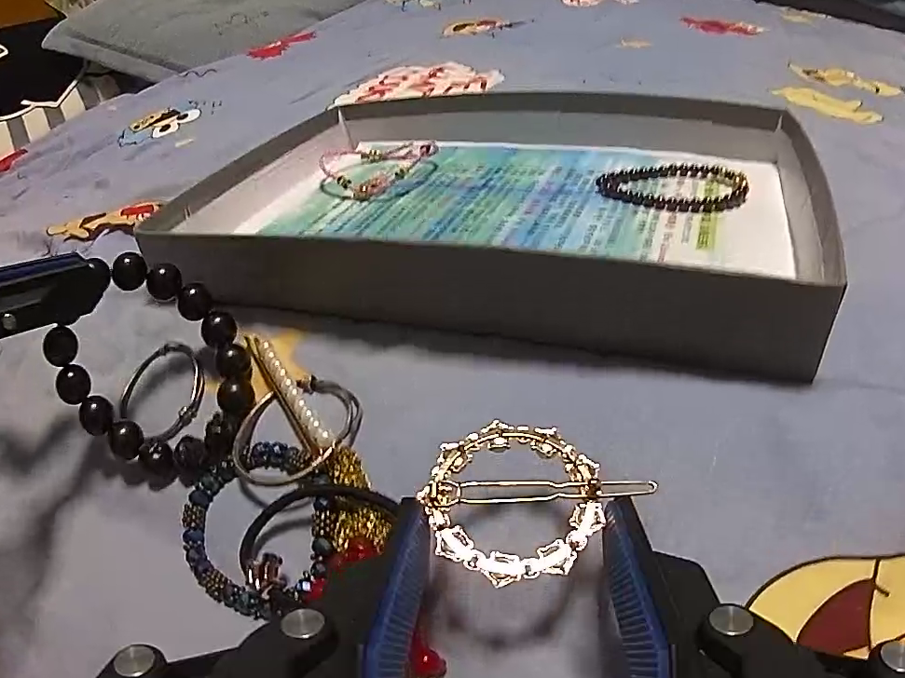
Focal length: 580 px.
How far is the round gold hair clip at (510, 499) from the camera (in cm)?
13.2
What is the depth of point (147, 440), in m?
0.179
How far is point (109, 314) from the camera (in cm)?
24.2
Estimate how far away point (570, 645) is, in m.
0.124
